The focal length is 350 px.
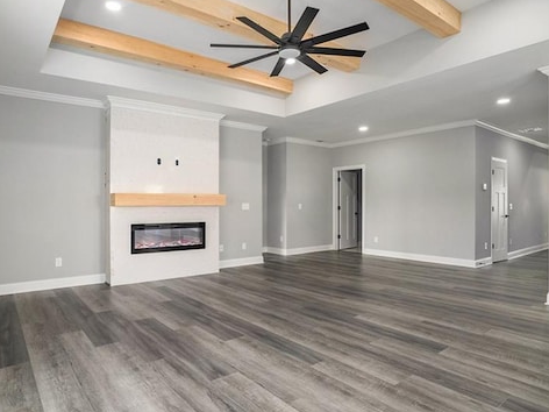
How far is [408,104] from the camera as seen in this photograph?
216 inches

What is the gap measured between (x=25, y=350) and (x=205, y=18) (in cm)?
334

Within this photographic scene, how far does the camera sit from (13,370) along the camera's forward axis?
92.5 inches

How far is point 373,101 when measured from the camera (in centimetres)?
529

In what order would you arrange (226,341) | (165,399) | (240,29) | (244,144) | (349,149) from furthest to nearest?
(349,149), (244,144), (240,29), (226,341), (165,399)

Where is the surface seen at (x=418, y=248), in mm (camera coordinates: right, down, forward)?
(2941, 870, 7479)

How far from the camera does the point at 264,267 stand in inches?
258

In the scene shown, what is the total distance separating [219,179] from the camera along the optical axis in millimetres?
6303

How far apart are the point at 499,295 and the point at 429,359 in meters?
2.64

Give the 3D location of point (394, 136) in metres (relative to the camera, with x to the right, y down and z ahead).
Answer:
(2.61, -1.53, 7.85)

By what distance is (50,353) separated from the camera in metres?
2.65

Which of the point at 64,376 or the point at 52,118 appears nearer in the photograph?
the point at 64,376

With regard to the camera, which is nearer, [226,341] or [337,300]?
[226,341]

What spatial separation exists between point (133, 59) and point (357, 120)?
401 cm

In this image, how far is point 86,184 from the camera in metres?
4.98

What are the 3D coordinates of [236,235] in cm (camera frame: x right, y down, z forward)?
(-74, 57, 670)

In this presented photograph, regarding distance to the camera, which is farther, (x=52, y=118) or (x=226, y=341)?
(x=52, y=118)

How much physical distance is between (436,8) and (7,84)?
16.6 ft

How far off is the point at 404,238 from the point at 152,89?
5.85 metres

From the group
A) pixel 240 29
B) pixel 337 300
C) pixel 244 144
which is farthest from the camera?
pixel 244 144

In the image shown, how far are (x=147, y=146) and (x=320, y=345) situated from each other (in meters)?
3.84

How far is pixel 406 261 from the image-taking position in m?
7.35

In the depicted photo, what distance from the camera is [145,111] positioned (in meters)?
5.18
